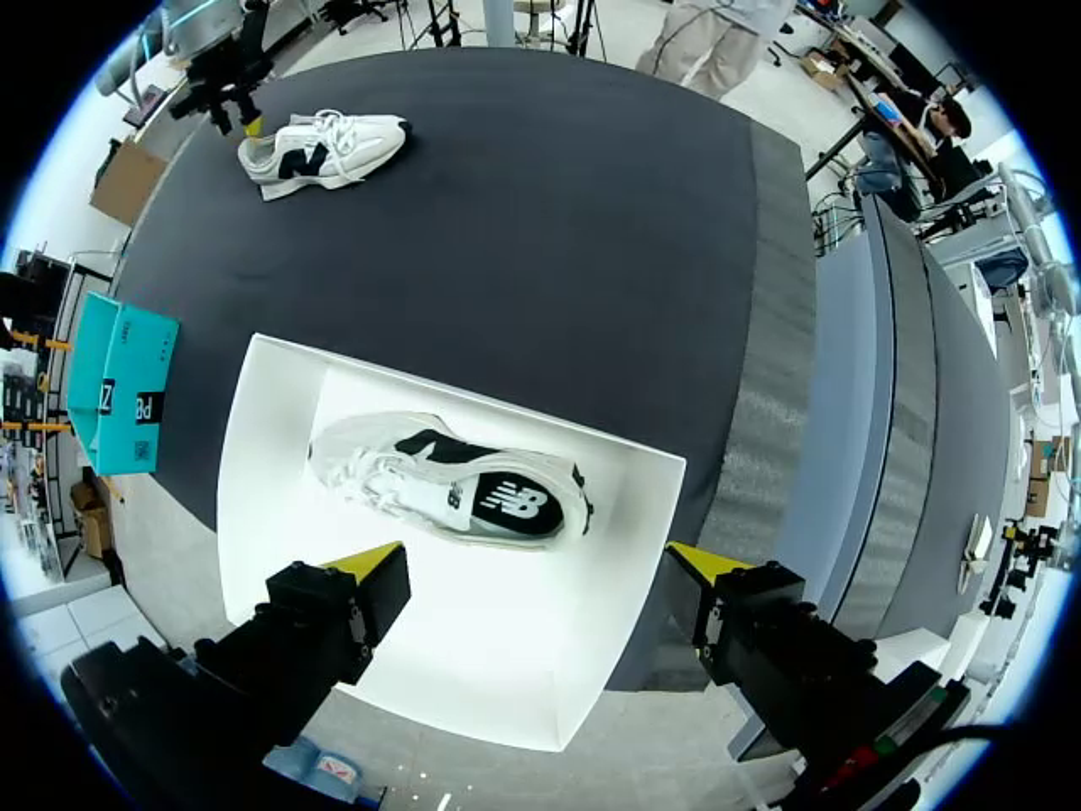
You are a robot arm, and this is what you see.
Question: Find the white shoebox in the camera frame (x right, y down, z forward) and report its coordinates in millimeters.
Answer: -44, 287, 362

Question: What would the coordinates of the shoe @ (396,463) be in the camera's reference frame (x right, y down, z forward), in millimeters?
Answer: -122, 43, 290

